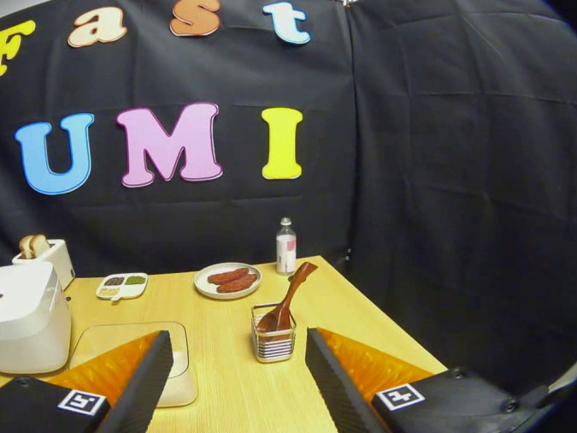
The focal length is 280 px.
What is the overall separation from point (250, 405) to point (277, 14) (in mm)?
1525

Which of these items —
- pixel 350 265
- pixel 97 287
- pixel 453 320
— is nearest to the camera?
pixel 97 287

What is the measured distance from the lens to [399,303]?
40.34 inches

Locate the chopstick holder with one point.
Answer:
(273, 342)

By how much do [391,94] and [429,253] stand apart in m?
0.698

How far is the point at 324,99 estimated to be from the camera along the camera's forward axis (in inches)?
43.28

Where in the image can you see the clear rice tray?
(179, 391)

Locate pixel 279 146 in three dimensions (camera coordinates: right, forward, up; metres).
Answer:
(-0.030, 1.037, 0.305)

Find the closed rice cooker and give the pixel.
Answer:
(12,318)

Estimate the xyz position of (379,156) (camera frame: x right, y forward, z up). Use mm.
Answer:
(386, 1070, 275)

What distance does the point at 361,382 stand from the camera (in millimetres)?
87

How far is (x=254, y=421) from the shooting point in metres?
0.312

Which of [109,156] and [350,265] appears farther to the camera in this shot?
[350,265]

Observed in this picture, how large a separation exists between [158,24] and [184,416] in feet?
4.345

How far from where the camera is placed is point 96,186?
2.517 ft

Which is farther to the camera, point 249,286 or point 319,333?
point 249,286

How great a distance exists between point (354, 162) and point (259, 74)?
23.20 inches

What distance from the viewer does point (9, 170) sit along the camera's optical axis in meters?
0.592

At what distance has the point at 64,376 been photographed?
2.48 inches

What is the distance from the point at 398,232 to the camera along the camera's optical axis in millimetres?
1031
